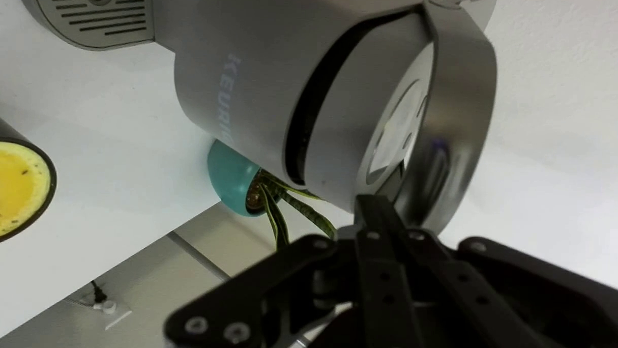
Q1. Can you see the coffee machine?
A1. Yes.

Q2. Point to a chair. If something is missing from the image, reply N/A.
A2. N/A

